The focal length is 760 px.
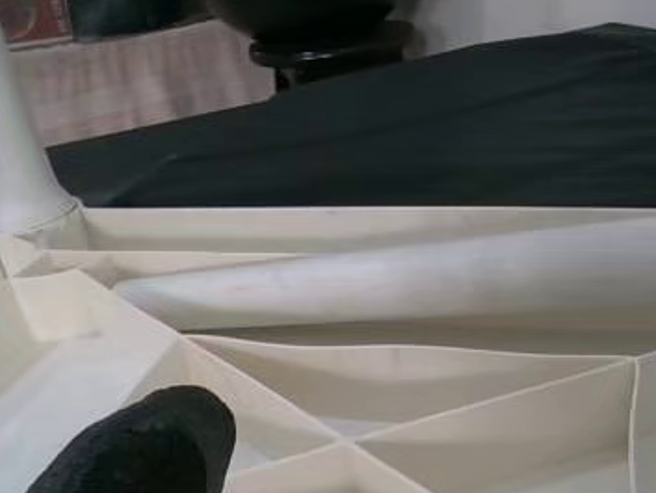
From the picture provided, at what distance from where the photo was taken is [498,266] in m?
0.29

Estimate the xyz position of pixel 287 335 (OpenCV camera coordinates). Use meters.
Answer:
(-0.017, 0.038, 0.327)

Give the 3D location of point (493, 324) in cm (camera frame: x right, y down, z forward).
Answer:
(6.6, 3.1, 29.8)

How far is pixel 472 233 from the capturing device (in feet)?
1.16

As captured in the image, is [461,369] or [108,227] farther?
[108,227]

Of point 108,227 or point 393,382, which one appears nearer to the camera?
point 393,382

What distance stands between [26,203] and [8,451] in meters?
0.15

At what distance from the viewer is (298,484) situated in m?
0.21

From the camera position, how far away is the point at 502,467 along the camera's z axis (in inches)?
8.69

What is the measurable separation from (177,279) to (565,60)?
585mm

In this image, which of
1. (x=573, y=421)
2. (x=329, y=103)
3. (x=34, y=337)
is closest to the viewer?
(x=573, y=421)

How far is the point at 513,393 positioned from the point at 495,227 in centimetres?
13.6

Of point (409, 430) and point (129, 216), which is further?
point (129, 216)

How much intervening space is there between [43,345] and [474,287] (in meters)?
0.20

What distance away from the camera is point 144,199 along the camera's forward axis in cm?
51.6

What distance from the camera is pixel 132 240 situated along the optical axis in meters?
0.40

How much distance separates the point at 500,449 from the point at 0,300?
9.53 inches

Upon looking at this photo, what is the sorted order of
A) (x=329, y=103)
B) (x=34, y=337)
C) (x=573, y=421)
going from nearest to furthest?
(x=573, y=421) → (x=34, y=337) → (x=329, y=103)

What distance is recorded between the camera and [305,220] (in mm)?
376

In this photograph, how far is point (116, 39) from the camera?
123.8 centimetres

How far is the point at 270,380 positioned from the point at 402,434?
0.07m

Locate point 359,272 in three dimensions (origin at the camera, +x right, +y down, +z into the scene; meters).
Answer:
(0.013, 0.011, 0.314)

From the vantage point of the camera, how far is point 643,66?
29.38 inches
